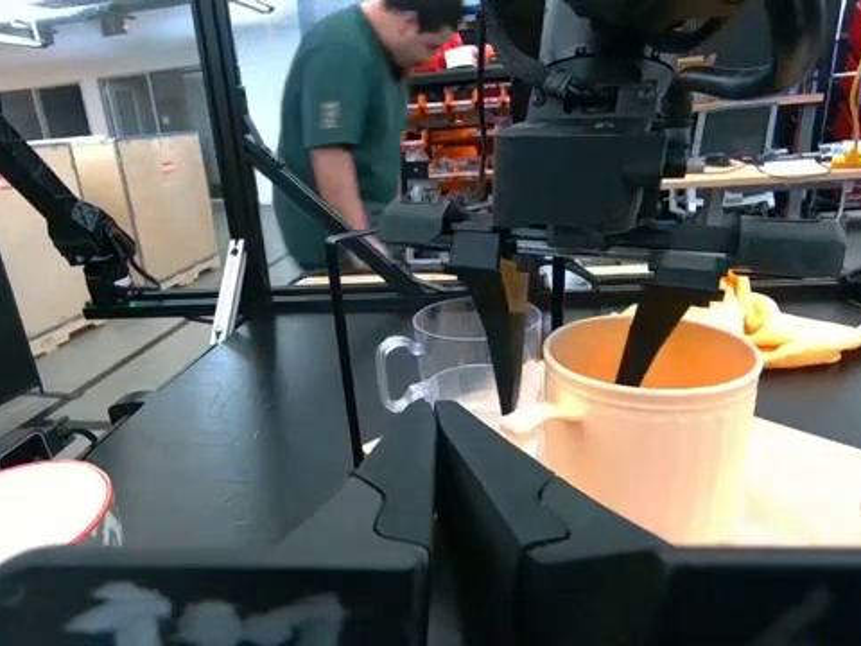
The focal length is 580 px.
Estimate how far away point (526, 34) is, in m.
0.254
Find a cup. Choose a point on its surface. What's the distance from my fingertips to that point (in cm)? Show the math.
Where the fingertips would meet: at (429, 423), depth ~ 10.9 cm
Cup: at (644, 445), depth ~ 22.4 cm
Ahead = object depth - fingertip depth = 22.4 - 10.9 = 11.5 cm
Right of the fingertips ~ 9.5 cm
Down from the fingertips ~ 2.8 cm
Straight-line distance = sqrt(ahead**2 + right**2 + down**2) = sqrt(11.5**2 + 9.5**2 + 2.8**2) = 15.2 cm
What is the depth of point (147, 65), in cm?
440.7
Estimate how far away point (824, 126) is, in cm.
359.9
